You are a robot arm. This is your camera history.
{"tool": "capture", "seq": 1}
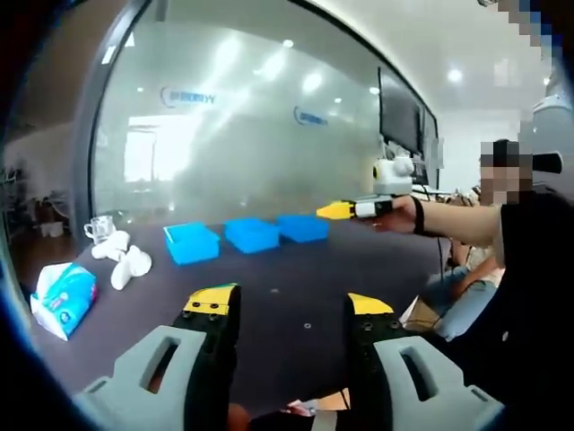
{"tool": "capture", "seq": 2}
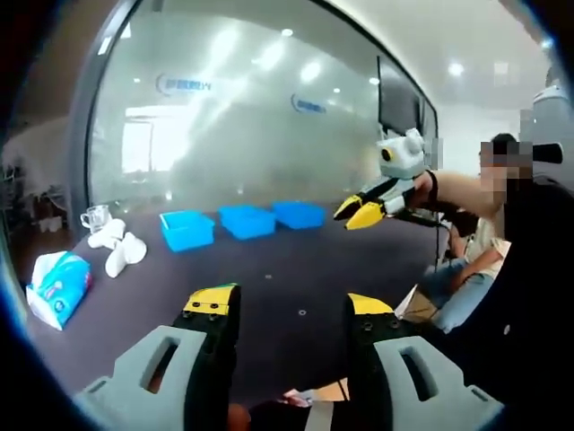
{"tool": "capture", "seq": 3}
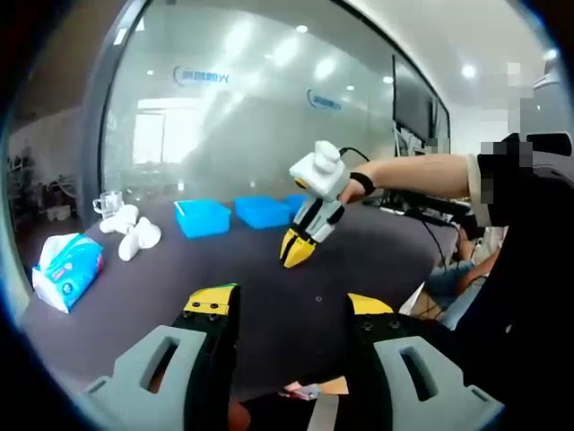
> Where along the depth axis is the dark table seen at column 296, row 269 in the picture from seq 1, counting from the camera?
39.5 cm
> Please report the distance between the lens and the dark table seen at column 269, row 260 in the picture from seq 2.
36.8 cm
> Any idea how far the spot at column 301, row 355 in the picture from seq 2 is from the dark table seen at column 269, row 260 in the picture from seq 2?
22.8 cm
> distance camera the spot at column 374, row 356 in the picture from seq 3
5.0 cm
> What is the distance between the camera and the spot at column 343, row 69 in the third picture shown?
90.4 cm
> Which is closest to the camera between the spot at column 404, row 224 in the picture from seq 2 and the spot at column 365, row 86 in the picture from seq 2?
The spot at column 404, row 224 in the picture from seq 2
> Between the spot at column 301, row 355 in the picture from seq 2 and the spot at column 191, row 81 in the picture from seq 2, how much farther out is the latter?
41.1 cm
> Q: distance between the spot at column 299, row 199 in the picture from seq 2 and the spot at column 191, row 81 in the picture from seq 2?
77.7 cm
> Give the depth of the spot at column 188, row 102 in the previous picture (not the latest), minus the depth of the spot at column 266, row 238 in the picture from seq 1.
8.9 cm
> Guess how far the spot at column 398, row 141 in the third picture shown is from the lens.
81.2 cm
